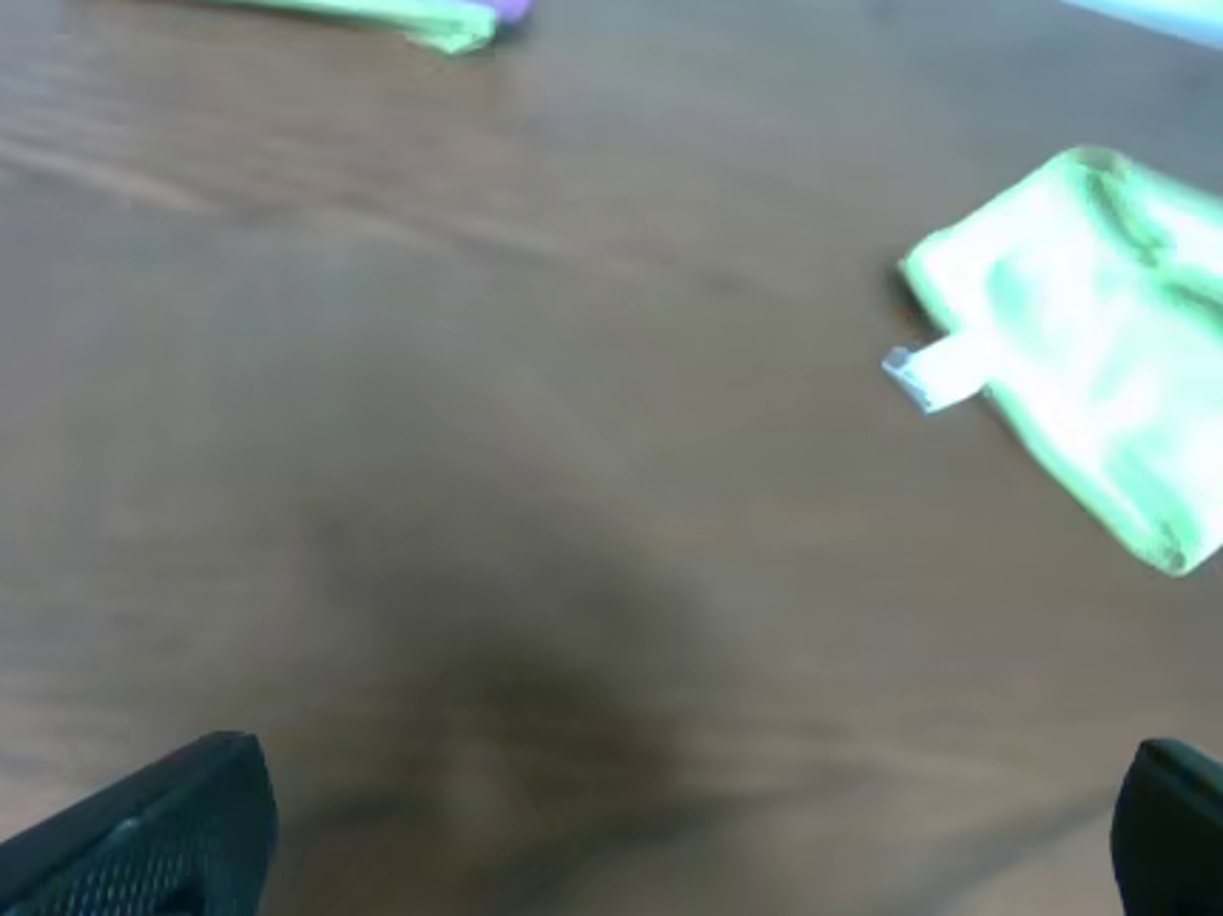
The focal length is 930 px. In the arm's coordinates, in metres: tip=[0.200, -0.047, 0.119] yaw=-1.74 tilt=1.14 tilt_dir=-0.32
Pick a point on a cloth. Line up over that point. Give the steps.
Cloth: pixel (1173, 337)
Where the gripper would land: below the image
Offset right in the image ≈ 0.268 m
Offset up in the image ≈ 0.264 m
Image right, in the arm's axes = (cos(yaw), sin(yaw)) = (cos(-1.74), sin(-1.74)) = (-0.168, -0.986)
Image up, in the arm's axes = (-sin(yaw), cos(yaw)) = (0.986, -0.168)
Move = offset right × image right + offset up × image up = 0.268 × (-0.168, -0.986) + 0.264 × (0.986, -0.168) = (0.215, -0.309) m
Goal = tip + move = (0.200, -0.047) + (0.215, -0.309) = (0.415, -0.356) m
Distance to move = √(0.215² + (-0.309)²) = 0.376 m
Already lined up (within 0.02 m)? 0.376 ≥ 0.02, so no
